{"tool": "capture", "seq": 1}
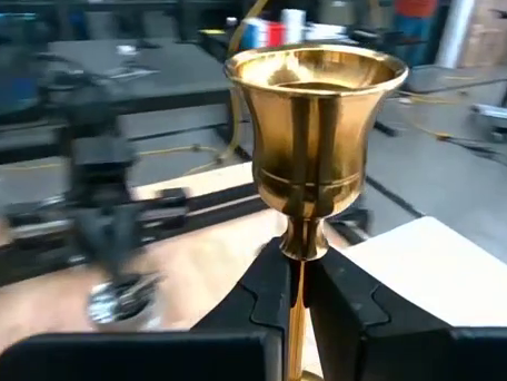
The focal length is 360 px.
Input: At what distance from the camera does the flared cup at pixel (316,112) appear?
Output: It's about 7 cm away.
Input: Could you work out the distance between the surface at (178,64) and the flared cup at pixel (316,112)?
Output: My estimate is 111 cm.
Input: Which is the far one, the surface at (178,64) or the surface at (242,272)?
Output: The surface at (178,64) is deeper.
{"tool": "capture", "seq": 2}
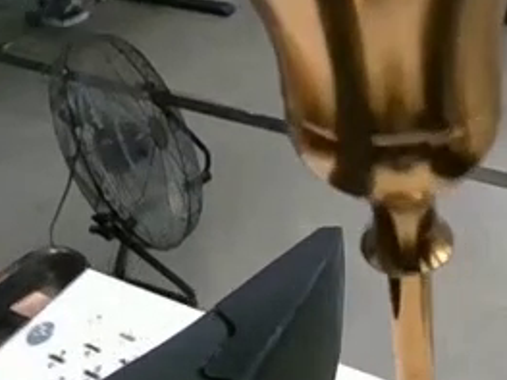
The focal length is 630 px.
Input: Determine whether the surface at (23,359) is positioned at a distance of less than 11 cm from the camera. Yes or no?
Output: no
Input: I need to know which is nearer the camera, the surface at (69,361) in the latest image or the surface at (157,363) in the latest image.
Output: Going with the surface at (157,363) in the latest image.
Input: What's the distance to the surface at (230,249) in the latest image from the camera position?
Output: Looks like 180 cm.
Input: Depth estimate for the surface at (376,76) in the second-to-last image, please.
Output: Approximately 9 cm.
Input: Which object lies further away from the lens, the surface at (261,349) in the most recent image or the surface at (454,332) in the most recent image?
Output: Probably the surface at (454,332) in the most recent image.
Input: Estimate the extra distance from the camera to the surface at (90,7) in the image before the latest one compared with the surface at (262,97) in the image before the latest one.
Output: Close to 273 cm.
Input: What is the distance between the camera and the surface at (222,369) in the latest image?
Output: It's roughly 6 cm from the lens.
